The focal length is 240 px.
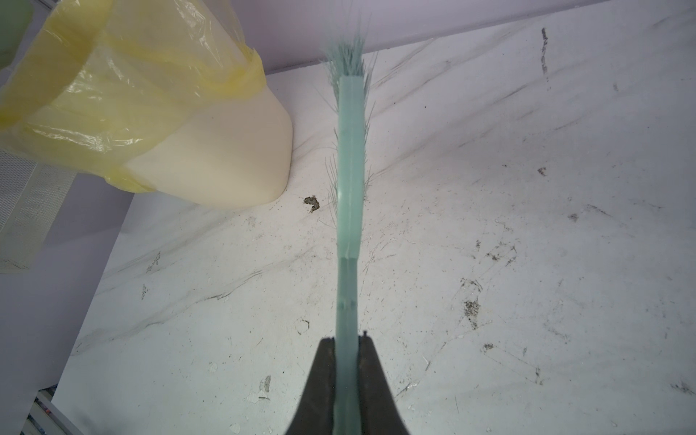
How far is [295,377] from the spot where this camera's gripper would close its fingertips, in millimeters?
280

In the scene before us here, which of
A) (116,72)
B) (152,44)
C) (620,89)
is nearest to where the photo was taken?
(116,72)

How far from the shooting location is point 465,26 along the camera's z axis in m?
0.39

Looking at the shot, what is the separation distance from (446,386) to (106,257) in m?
0.78

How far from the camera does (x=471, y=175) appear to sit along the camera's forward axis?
0.31 metres

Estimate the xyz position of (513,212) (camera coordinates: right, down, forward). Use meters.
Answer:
(0.195, 0.002, 0.281)

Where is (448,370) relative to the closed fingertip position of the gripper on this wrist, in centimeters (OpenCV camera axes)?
(11.3, 10.9, 16.6)

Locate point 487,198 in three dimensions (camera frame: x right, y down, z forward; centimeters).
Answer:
(17.4, -1.3, 29.5)

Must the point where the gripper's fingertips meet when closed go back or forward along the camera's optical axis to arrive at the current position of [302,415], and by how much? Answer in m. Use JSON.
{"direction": "back", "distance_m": 0.033}

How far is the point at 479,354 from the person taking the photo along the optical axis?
254 mm

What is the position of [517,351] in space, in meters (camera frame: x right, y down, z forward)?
(0.173, 0.131, 0.243)

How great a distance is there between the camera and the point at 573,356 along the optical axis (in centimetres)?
22.7

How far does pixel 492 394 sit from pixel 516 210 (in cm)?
18.2

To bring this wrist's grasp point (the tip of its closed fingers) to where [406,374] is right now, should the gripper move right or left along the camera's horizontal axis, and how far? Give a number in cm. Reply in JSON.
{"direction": "right", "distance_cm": 7.2}

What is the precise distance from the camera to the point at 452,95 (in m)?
0.35

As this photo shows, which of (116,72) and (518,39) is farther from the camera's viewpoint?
(518,39)

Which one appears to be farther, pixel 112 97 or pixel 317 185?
pixel 317 185

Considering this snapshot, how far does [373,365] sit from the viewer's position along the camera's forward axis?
7.6 centimetres

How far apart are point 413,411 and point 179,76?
1.306ft

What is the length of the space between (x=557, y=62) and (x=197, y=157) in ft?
1.50

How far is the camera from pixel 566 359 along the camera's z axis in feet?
0.75

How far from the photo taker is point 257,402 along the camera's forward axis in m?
0.33

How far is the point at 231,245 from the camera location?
43.2cm

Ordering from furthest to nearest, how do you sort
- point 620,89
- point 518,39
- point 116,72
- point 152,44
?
point 518,39 → point 620,89 → point 152,44 → point 116,72

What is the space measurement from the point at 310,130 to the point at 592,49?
396 millimetres

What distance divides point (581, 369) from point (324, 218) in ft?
1.03
